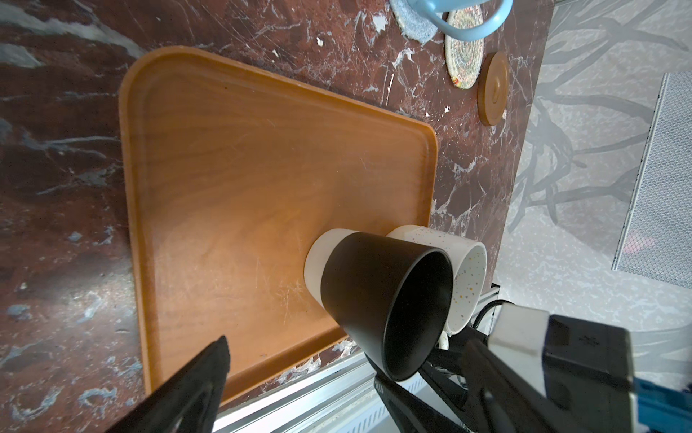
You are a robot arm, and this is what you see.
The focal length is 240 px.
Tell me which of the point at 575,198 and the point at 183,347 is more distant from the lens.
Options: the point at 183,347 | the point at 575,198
the point at 575,198
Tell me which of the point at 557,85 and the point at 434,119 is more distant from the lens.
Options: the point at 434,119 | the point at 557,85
the point at 557,85
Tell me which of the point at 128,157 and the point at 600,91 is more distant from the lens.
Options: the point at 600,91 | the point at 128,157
the point at 600,91
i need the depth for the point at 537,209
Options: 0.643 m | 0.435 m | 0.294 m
0.643 m
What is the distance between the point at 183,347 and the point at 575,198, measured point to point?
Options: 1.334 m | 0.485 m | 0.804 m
0.804 m
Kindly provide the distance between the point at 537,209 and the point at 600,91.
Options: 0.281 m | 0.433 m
0.281 m
